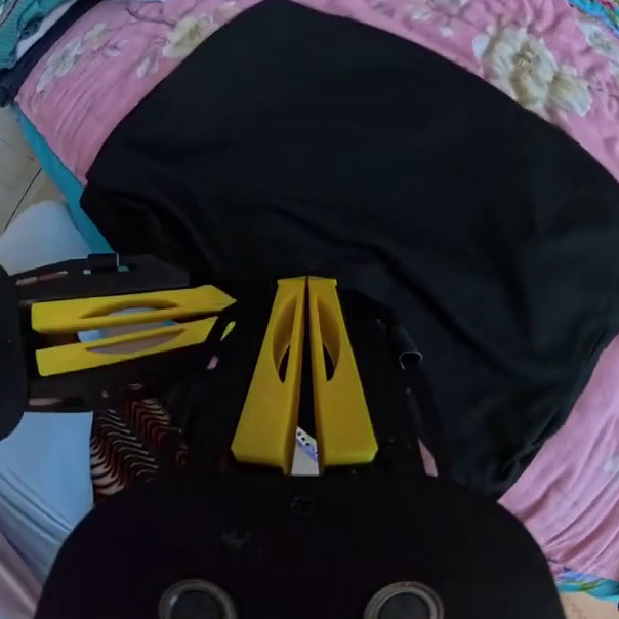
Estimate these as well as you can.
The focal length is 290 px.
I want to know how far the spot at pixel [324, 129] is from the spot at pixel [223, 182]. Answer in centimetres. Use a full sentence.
The actual distance between the spot at pixel [324, 129] and the spot at pixel [223, 182] is close to 9 centimetres.

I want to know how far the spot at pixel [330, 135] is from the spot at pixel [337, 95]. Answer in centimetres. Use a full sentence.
The actual distance between the spot at pixel [330, 135] and the spot at pixel [337, 95] is close to 4 centimetres.

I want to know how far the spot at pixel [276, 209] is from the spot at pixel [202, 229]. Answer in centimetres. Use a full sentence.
The actual distance between the spot at pixel [276, 209] and the spot at pixel [202, 229] is close to 6 centimetres.

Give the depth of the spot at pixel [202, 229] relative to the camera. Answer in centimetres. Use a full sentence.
The camera is separated from the spot at pixel [202, 229] by 20 centimetres.

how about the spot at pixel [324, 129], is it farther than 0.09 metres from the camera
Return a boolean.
True

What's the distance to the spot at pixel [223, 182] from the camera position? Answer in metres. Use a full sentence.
In camera coordinates, the spot at pixel [223, 182] has a depth of 0.20 metres.

